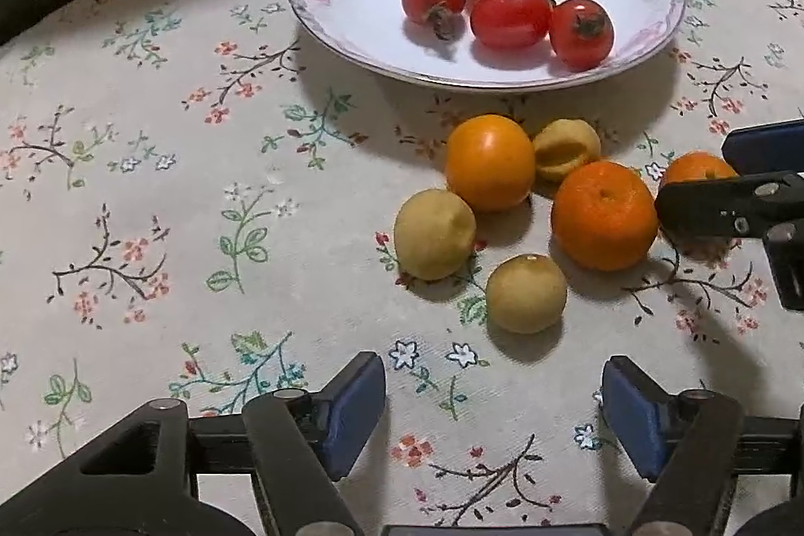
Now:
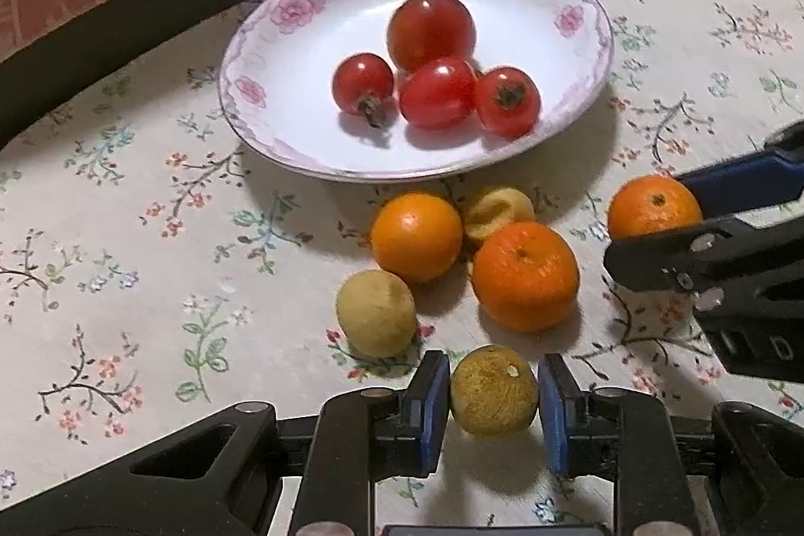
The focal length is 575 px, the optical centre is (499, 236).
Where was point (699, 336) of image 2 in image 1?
[743, 283]
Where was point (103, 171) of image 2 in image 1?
[145, 53]
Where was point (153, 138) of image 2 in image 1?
[203, 25]
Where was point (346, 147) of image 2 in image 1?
[410, 54]
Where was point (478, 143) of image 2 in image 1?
[544, 68]
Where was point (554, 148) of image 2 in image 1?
[617, 85]
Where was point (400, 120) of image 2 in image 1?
[468, 35]
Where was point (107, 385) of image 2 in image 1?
[131, 268]
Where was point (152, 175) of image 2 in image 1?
[199, 62]
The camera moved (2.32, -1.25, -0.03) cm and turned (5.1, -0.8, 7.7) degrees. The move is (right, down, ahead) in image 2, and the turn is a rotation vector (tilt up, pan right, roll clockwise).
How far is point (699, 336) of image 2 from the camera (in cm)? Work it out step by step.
In image 1: (743, 283)
Lens distortion: too large to triangulate
Depth ≈ 19.9 cm
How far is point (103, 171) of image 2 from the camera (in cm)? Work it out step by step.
In image 1: (145, 53)
Lens distortion: too large to triangulate
Depth ≈ 24.9 cm
